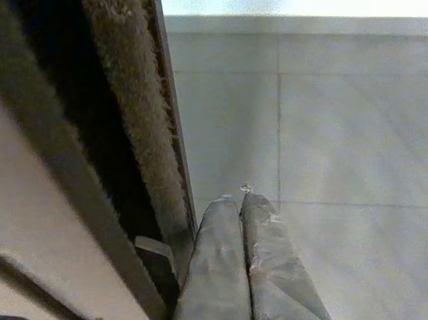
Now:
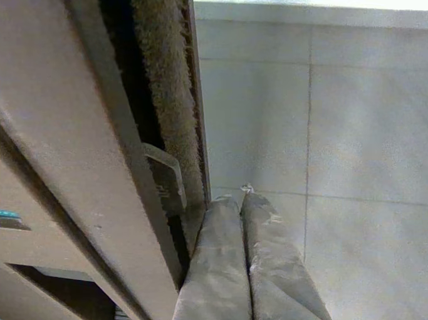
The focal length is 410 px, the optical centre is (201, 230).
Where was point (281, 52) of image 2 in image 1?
[249, 62]
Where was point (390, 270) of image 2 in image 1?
[364, 272]
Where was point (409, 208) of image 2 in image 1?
[379, 210]
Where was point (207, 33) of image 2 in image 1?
[176, 47]
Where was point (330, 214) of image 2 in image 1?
[303, 219]
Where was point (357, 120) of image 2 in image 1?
[326, 126]
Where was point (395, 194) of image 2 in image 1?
[366, 197]
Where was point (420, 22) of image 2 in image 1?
[382, 28]
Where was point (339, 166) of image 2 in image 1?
[310, 172]
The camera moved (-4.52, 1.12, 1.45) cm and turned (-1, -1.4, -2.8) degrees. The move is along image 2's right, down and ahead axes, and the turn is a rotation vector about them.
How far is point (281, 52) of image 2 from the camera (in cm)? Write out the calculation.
Same point in image 1: (249, 62)
Lens distortion: small
With the camera's turn undone = (249, 62) rotated by (1, 1.4, 2.8) degrees = (268, 56)
Disparity in x = 268 − 281 = -13 px
Pixels from centre = 268 − 201 = 67 px
Depth = (focal length × move right − pixels from centre × move ahead) / disparity = (410 × (-4.52) − 67 × 1.45) / (-13) = (-1853.2 − 97.15) / (-13) = -1950.35 / (-13) = 150.0 cm
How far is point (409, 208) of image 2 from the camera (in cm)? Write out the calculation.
Same point in image 1: (379, 210)
Lens distortion: small
With the camera's turn undone = (379, 210) rotated by (1, 1.4, 2.8) degrees = (392, 212)
Disparity in x = 392 − 409 = -17 px
Pixels from centre = 392 − 201 = 191 px
Depth = (focal length × move right − pixels from centre × move ahead) / disparity = (410 × (-4.52) − 191 × 1.45) / (-17) = (-1853.2 − 276.95) / (-17) = -2130.15 / (-17) = 125.3 cm
